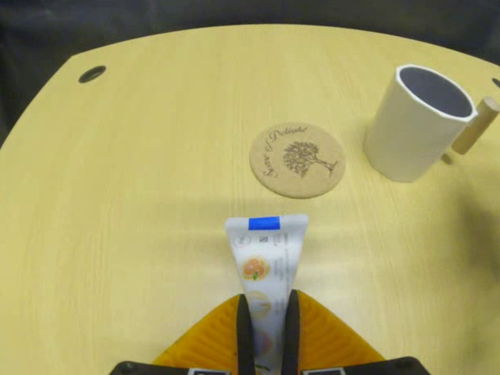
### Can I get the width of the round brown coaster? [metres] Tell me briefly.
Looks like 0.100 metres.

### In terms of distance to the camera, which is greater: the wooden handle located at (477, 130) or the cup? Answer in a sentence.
The wooden handle, it's more distant.

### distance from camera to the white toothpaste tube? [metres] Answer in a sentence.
The camera is 0.132 metres from the white toothpaste tube.

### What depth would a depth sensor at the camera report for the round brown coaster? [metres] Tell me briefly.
Looks like 0.273 metres.

